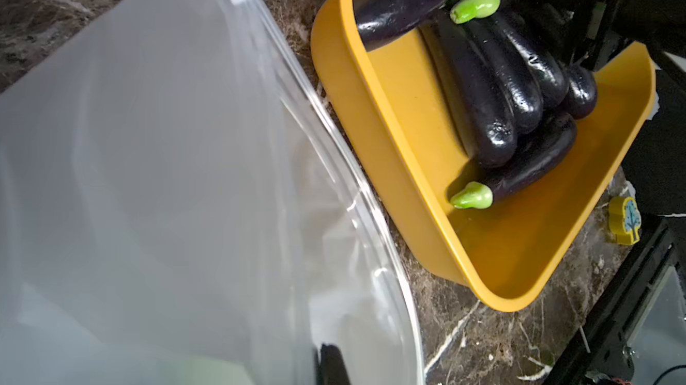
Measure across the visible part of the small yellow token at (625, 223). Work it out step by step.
True size ≈ 5.8 cm
Edges: (624, 197), (626, 245)
Apparent size = √((626 - 624)² + (245 - 197)²) = 48 px
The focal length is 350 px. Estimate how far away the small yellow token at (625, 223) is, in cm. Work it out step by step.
Depth = focal length · true size / apparent size = 350 · 5.8 / 48 = 42.3 cm
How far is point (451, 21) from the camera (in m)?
0.281
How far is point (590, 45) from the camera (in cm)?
25.8
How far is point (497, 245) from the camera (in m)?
0.286
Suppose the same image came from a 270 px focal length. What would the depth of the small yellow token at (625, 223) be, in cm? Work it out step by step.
Depth = focal length · true size / apparent size = 270 · 5.8 / 48 = 32.6 cm
